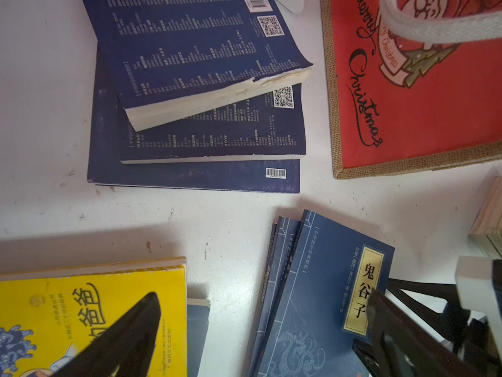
[request] Which way, left or right, would I slide the gripper in a photo edit to move it toward the white handle strap @ 420,32?
[reply] right
[request] Going to the yellow book @ 31,318 and then back again, does the gripper move leftward first, in the camera's view?
[reply] yes
[request] If a sideways scanning beam hits the yellow book @ 31,318 after the white handle strap @ 420,32, is it travelling toward the left or right?
[reply] left
